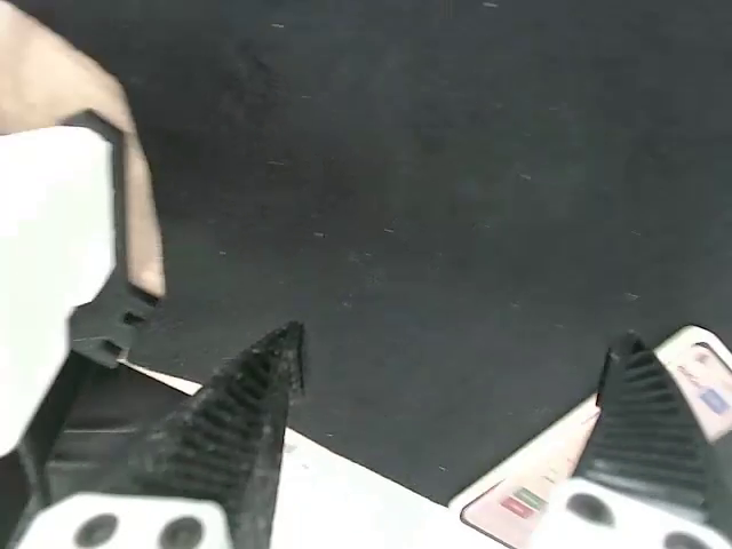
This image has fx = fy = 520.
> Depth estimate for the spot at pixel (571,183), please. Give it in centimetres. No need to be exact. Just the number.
20
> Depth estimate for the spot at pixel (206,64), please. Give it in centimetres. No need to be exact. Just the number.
16
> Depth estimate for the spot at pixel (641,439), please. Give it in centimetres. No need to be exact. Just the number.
9
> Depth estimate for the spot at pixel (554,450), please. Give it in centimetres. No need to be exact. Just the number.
26
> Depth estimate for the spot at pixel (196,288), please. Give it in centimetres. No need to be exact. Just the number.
19
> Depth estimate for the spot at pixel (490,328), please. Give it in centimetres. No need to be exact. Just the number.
22
